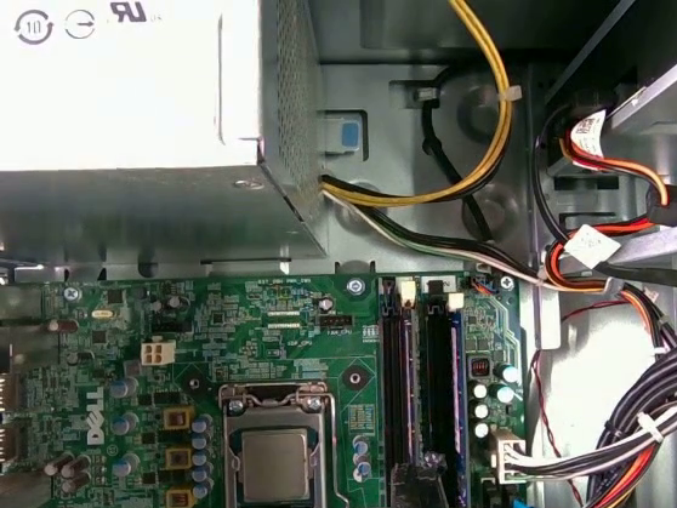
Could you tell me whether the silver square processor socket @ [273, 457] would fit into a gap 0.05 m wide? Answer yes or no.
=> yes
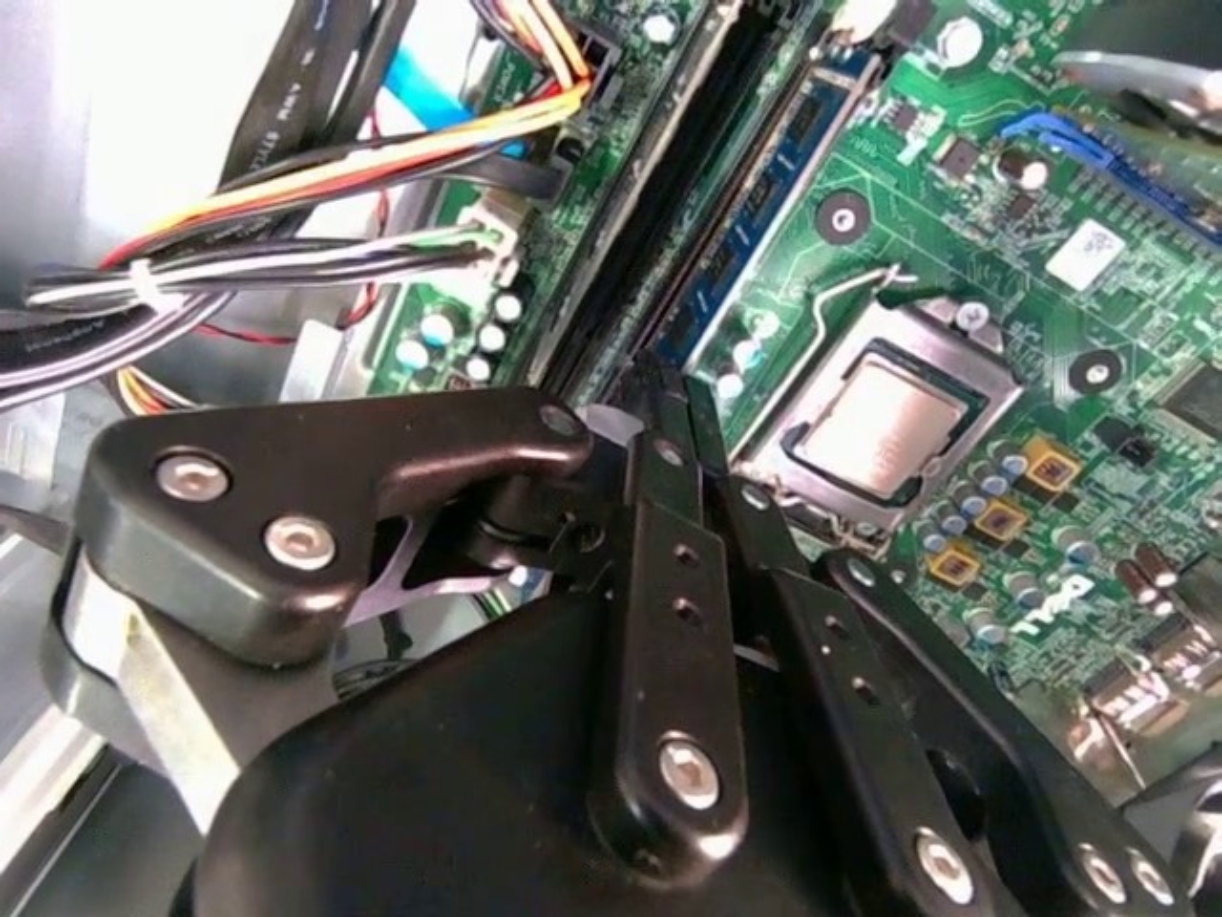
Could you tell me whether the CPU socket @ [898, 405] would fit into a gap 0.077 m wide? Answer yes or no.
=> yes
